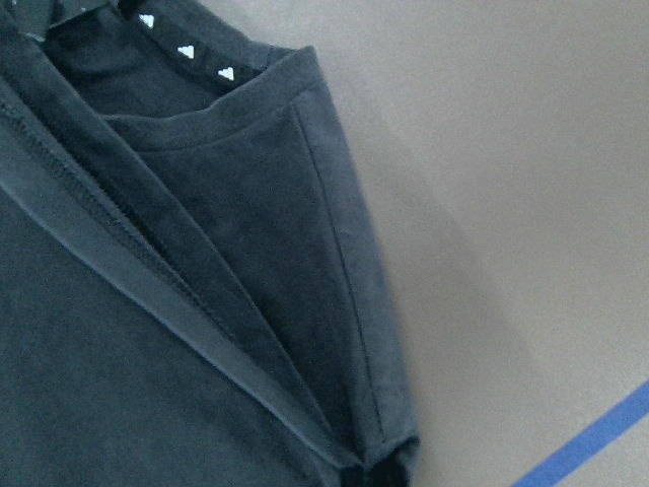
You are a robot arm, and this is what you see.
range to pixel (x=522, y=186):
19.4 centimetres.
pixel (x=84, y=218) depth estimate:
18.4 centimetres.
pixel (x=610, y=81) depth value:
19.2 centimetres.
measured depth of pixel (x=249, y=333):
18.6 centimetres.
